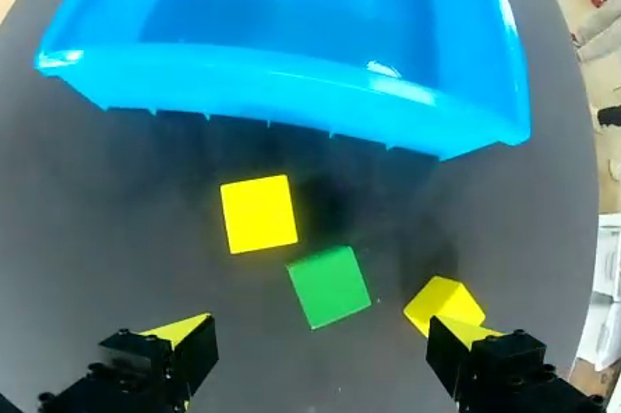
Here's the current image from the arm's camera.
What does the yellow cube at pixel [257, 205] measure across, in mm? 29
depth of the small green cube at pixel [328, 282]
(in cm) 13
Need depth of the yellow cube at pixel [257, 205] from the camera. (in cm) 12
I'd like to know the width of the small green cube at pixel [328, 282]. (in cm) 3
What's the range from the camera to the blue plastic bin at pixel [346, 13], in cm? 16
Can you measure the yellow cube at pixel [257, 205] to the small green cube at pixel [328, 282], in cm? 4
